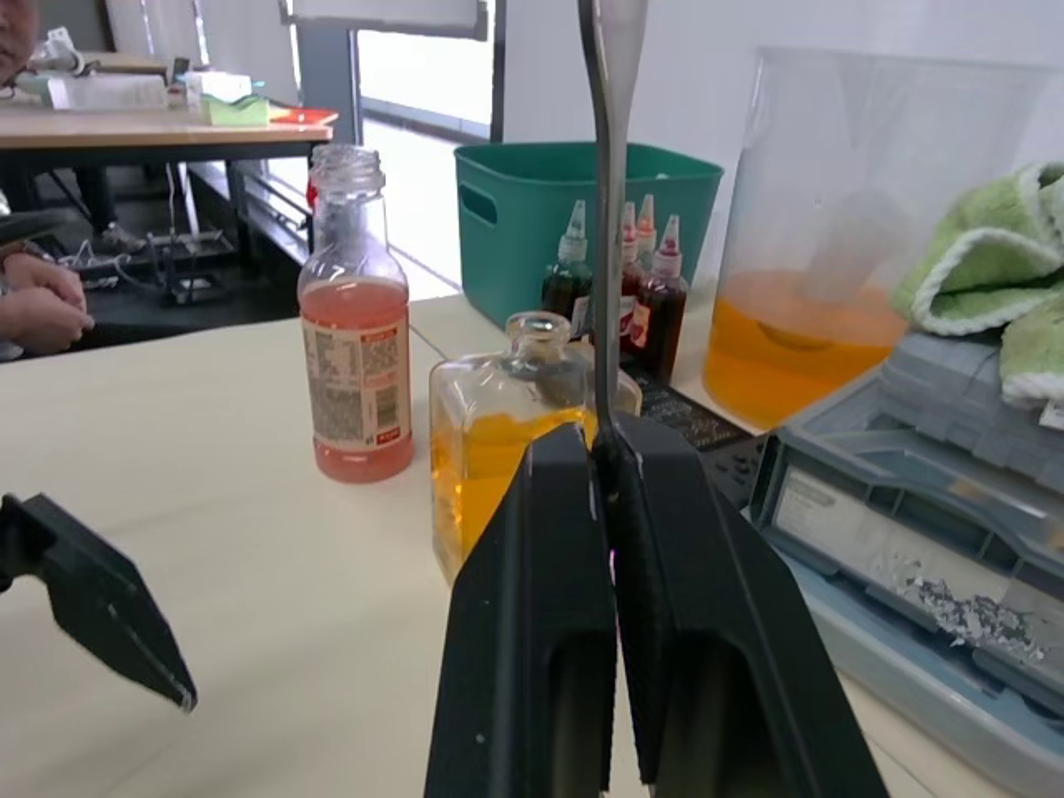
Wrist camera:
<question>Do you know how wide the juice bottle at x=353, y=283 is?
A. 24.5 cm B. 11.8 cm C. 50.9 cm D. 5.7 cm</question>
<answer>D</answer>
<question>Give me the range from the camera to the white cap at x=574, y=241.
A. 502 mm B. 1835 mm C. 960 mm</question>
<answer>A</answer>
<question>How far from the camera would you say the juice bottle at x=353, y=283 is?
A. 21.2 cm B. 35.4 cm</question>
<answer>B</answer>
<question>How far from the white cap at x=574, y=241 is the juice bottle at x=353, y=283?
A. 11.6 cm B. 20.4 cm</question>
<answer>B</answer>
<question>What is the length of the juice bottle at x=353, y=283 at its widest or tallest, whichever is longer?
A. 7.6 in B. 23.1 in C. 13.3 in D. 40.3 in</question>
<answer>A</answer>
